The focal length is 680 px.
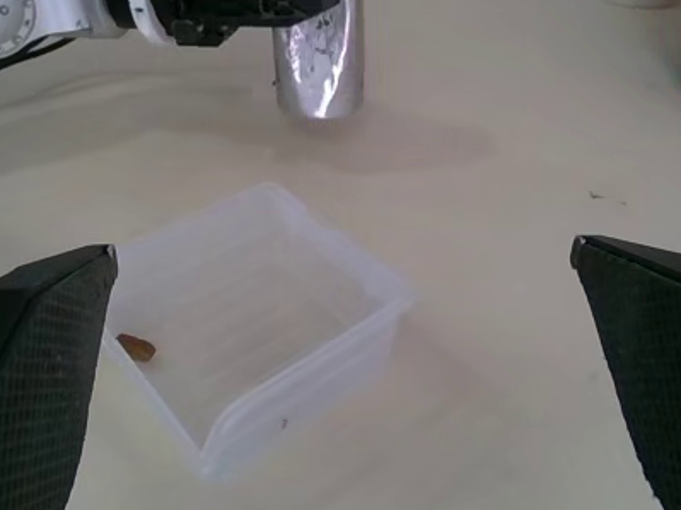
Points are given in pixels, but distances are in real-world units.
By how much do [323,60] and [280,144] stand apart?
0.070 m

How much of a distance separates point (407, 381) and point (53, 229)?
20.3cm

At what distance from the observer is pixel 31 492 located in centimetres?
7.1

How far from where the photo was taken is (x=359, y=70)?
1.262 feet

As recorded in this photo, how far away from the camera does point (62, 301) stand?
80 mm

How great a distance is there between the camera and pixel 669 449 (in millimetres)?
83

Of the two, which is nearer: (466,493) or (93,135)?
(466,493)

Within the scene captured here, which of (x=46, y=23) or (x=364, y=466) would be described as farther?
(x=46, y=23)

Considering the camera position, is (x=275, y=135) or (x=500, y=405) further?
(x=275, y=135)

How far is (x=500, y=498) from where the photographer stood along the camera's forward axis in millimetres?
252

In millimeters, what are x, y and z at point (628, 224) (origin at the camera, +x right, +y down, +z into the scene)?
(159, -18, 380)

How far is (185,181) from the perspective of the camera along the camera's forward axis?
0.388 m

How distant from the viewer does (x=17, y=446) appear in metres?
0.068

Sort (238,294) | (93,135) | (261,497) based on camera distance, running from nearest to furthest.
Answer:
(261,497), (238,294), (93,135)

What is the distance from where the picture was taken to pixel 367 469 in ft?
0.846

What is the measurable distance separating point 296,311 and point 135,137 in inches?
7.17

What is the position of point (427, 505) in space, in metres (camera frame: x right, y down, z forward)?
(0.031, 0.089, 0.249)

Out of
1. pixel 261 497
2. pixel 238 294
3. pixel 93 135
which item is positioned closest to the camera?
pixel 261 497

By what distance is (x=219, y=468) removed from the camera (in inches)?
9.91

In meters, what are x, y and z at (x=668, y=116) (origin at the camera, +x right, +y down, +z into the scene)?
(0.225, -0.096, 0.468)

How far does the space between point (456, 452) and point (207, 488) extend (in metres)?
0.095

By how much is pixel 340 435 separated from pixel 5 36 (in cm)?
28.2

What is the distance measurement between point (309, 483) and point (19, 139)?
0.971ft
